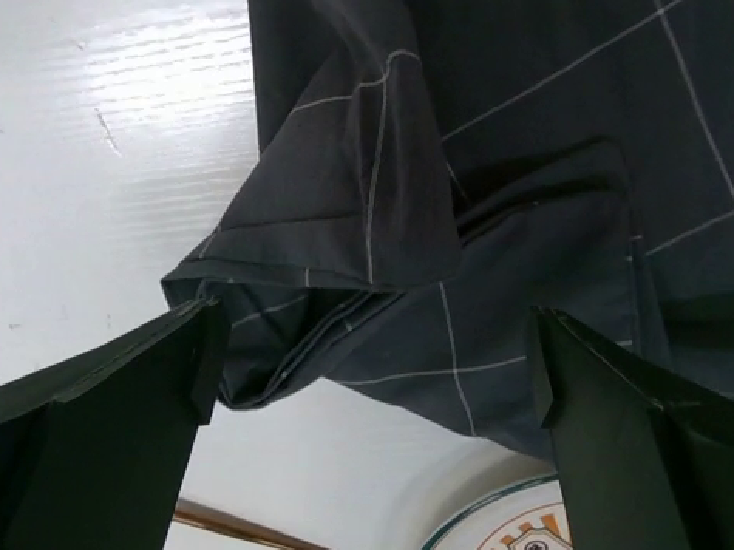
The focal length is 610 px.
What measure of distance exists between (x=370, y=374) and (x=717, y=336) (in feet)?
0.51

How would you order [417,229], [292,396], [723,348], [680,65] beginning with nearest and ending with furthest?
[417,229] < [680,65] < [723,348] < [292,396]

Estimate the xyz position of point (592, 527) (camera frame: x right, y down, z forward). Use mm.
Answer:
(40, 44, 106)

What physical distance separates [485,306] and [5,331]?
0.23m

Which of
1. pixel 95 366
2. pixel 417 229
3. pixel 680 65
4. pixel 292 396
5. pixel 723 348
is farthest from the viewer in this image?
pixel 292 396

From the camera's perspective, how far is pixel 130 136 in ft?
0.83

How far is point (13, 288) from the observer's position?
0.29 meters

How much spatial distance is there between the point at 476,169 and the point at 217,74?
0.360ft

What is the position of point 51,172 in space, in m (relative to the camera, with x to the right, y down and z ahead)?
(-0.134, -0.044, 0.261)

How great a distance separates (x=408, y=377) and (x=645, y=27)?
17.7 centimetres

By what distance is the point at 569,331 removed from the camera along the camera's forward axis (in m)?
0.12

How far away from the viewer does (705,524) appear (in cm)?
6.6

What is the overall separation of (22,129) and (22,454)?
0.22 metres

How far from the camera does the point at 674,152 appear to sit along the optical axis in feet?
0.77

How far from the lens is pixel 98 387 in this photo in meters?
0.10

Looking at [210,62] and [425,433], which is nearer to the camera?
[210,62]

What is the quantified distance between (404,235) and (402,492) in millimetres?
197

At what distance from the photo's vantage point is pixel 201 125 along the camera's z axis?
0.813 feet

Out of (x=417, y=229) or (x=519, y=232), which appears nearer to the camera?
(x=417, y=229)

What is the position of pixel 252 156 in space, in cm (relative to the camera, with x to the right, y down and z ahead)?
(-4.7, -4.9, 25.2)

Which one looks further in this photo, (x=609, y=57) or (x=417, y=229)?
(x=609, y=57)

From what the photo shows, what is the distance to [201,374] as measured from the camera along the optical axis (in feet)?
0.47

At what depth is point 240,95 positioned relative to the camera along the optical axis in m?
0.24
